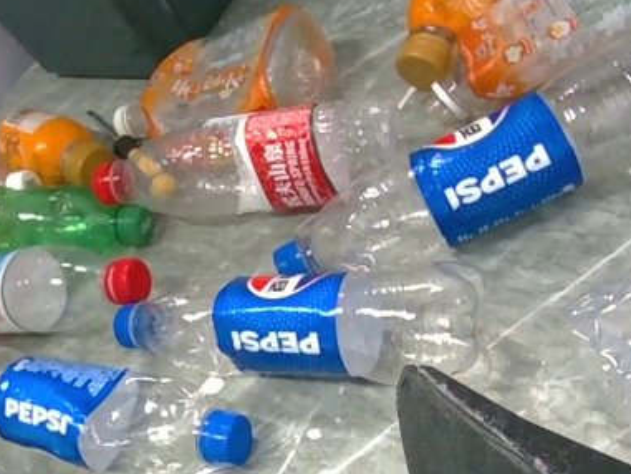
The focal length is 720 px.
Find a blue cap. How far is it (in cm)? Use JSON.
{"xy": [227, 431], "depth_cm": 39.0}
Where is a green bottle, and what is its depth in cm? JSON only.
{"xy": [42, 216], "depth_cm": 55.8}
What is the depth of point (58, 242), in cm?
55.4
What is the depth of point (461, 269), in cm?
40.5
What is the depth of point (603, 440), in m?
0.323
